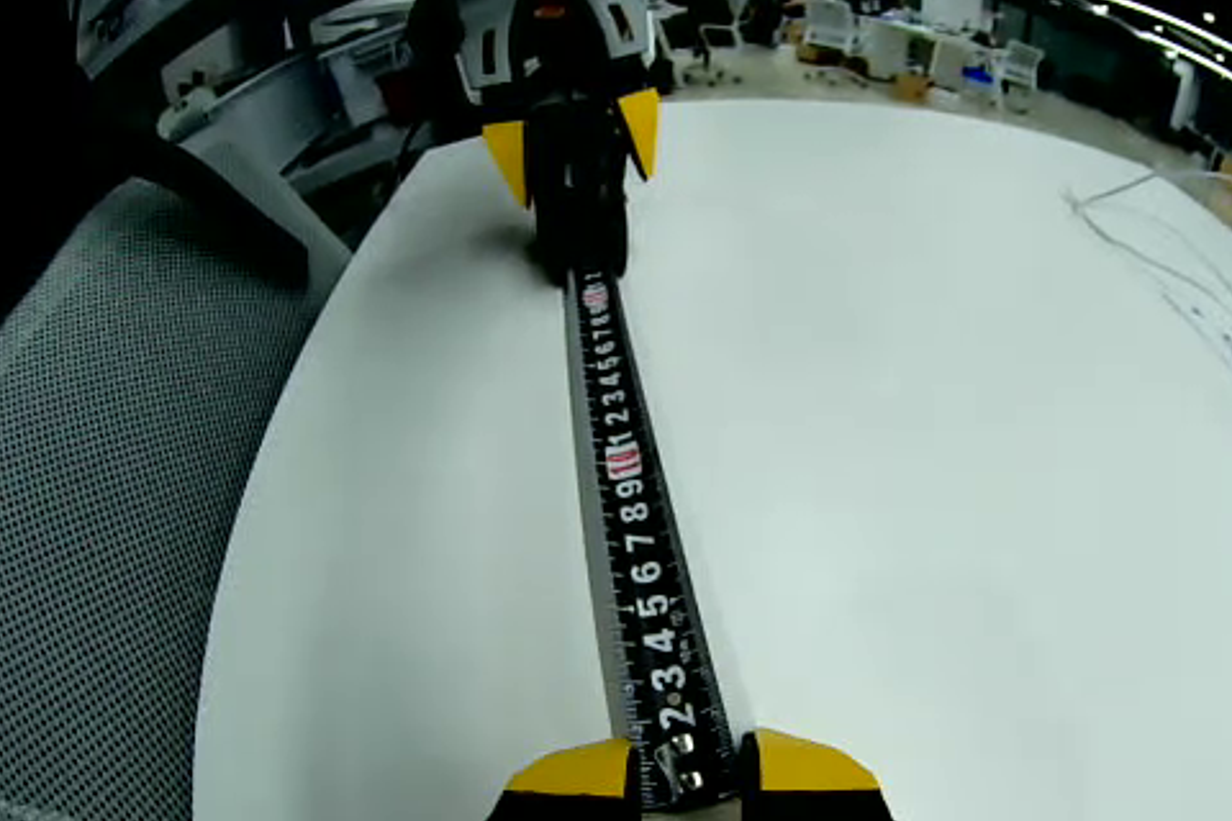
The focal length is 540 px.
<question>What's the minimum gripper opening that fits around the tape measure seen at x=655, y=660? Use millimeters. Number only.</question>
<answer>27</answer>
